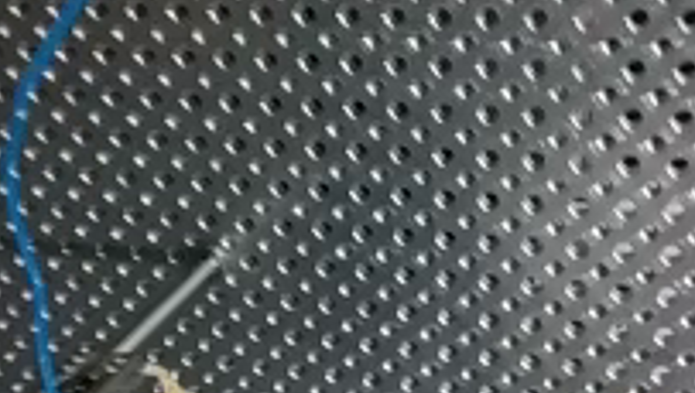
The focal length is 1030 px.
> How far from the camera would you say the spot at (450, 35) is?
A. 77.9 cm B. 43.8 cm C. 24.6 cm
B. 43.8 cm
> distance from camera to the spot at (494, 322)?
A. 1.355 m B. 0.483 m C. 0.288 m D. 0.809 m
B. 0.483 m
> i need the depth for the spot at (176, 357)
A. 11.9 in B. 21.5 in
B. 21.5 in
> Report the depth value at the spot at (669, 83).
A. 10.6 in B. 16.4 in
B. 16.4 in
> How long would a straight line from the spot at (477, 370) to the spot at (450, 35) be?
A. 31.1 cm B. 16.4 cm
B. 16.4 cm
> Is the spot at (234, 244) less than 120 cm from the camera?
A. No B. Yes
B. Yes
